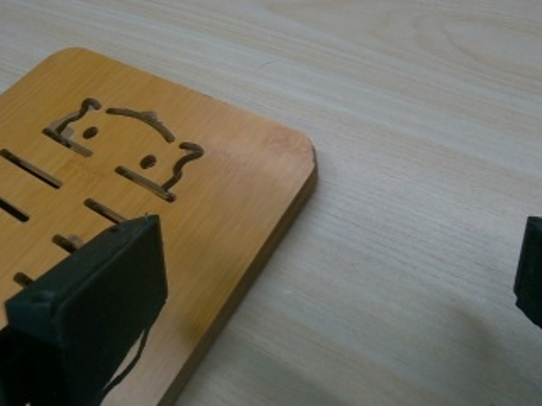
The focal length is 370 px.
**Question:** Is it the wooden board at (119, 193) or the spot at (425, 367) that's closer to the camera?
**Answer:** The spot at (425, 367), I think.

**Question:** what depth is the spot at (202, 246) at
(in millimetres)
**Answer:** It's about 118 mm away.

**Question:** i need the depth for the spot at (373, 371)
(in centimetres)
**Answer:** About 10.1 cm from the camera.

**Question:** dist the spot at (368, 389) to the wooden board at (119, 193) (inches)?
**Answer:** They're about 4.0 in apart.

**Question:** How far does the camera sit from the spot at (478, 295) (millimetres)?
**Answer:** It's 105 mm away.

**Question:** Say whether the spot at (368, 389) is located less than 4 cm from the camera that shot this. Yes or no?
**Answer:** No

